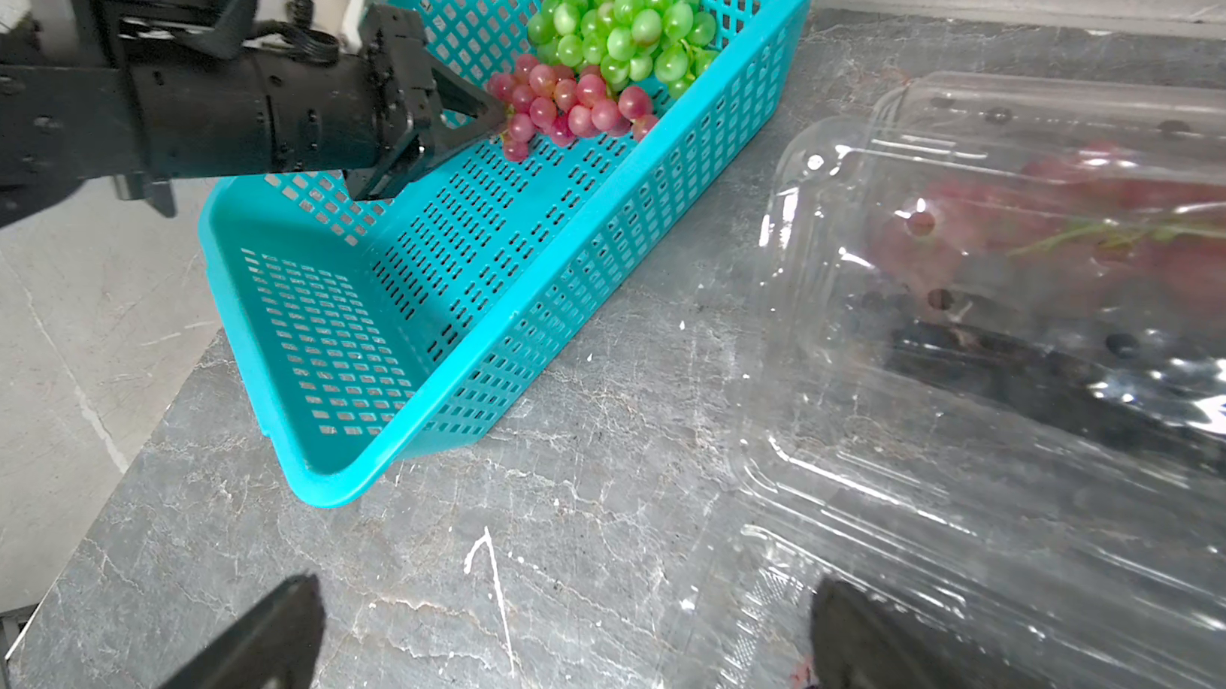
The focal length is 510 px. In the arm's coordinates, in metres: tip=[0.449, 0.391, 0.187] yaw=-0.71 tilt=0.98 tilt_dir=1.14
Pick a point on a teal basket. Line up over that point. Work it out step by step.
Teal basket: pixel (397, 310)
Going straight down, the gripper lands at: (713, 594)
Error right in the image ≈ -0.209 m
Error up in the image ≈ 0.171 m
Image right, in the arm's axes = (cos(yaw), sin(yaw)) = (cos(-0.71), sin(-0.71)) = (0.758, -0.652)
Image up, in the arm's axes = (-sin(yaw), cos(yaw)) = (0.652, 0.758)
Move = error right × image right + error up × image up = -0.209 × (0.758, -0.652) + 0.171 × (0.652, 0.758) = (-0.047, 0.266) m
New position = tip + move = (0.449, 0.391) + (-0.047, 0.266) = (0.402, 0.657) m
Distance to move = √((-0.047)² + 0.266²) = 0.270 m
Already lined up (within 0.02 m)? 0.270 ≥ 0.02, so no
